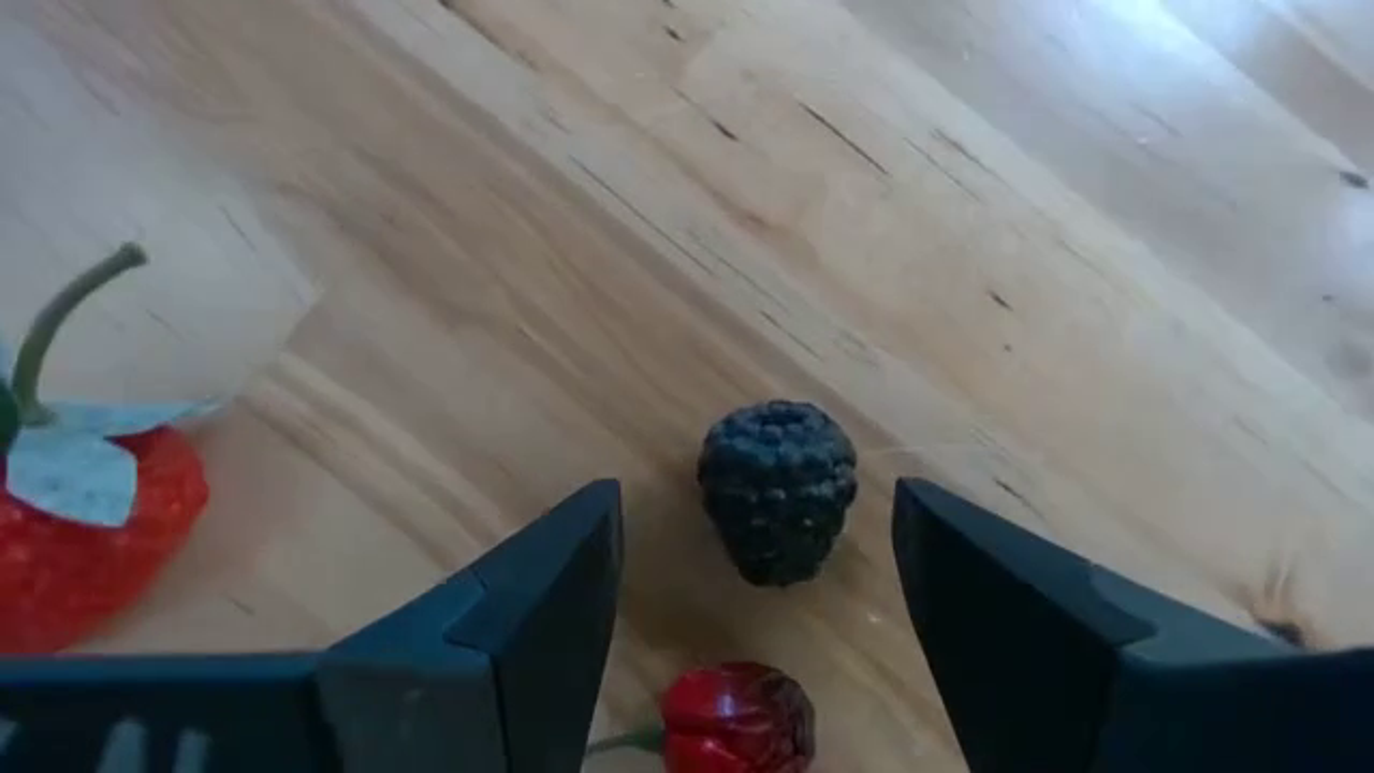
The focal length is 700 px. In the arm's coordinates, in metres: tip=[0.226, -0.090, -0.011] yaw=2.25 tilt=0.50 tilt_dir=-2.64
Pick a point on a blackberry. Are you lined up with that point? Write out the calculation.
Blackberry: pixel (778, 492)
Going straight down, the gripper lands at: (767, 509)
Error right in the picture ≈ 0.000 m
Error up in the picture ≈ 0.003 m
Picture right, in the arm's axes = (cos(yaw), sin(yaw)) = (cos(2.25), sin(2.25)) = (-0.628, 0.778)
Picture up, in the arm's axes = (-sin(yaw), cos(yaw)) = (-0.778, -0.628)
Move = error right × picture right + error up × picture up = 0.000 × (-0.628, 0.778) + 0.003 × (-0.778, -0.628) = (-0.002, -0.002) m
New position = tip + move = (0.226, -0.090) + (-0.002, -0.002) = (0.224, -0.092) m
Length of the move = √((-0.002)² + (-0.002)²) = 0.003 m
Lined up (within 0.02 m)? 0.003 < 0.02, so yes
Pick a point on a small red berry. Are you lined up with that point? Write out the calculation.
Small red berry: pixel (735, 720)
Going straight down, the gripper lands at: (767, 509)
Error right in the picture ≈ -0.005 m
Error up in the picture ≈ -0.029 m
Picture right, in the arm's axes = (cos(yaw), sin(yaw)) = (cos(2.25), sin(2.25)) = (-0.628, 0.778)
Picture up, in the arm's axes = (-sin(yaw), cos(yaw)) = (-0.778, -0.628)
Move = error right × picture right + error up × picture up = -0.005 × (-0.628, 0.778) + (-0.029) × (-0.778, -0.628) = (0.026, 0.014) m
New position = tip + move = (0.226, -0.090) + (0.026, 0.014) = (0.252, -0.076) m
Length of the move = √(0.026² + 0.014²) = 0.030 m
Lined up (within 0.02 m)? 0.030 ≥ 0.02, so no
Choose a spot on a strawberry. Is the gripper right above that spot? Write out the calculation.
Strawberry: pixel (86, 516)
Going straight down, the gripper lands at: (767, 509)
Error right in the picture ≈ -0.080 m
Error up in the picture ≈ 0.001 m
Picture right, in the arm's axes = (cos(yaw), sin(yaw)) = (cos(2.25), sin(2.25)) = (-0.628, 0.778)
Picture up, in the arm's axes = (-sin(yaw), cos(yaw)) = (-0.778, -0.628)
Move = error right × picture right + error up × picture up = -0.080 × (-0.628, 0.778) + 0.001 × (-0.778, -0.628) = (0.049, -0.063) m
New position = tip + move = (0.226, -0.090) + (0.049, -0.063) = (0.275, -0.153) m
Length of the move = √(0.049² + (-0.063)²) = 0.080 m
Lined up (within 0.02 m)? 0.080 ≥ 0.02, so no
